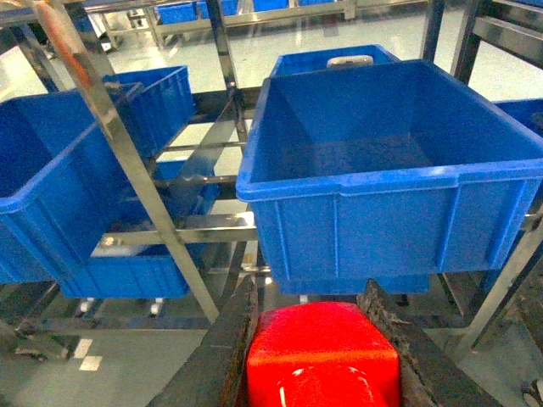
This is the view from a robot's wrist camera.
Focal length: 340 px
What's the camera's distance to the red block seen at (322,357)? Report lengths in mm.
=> 71 millimeters
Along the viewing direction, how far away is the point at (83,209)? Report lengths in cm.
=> 59.0 centimeters
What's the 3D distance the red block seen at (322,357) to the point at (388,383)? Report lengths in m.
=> 0.017 meters
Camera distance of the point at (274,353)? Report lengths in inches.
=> 2.9 inches
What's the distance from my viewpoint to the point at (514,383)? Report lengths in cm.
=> 98.4 centimeters
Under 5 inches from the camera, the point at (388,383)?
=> yes
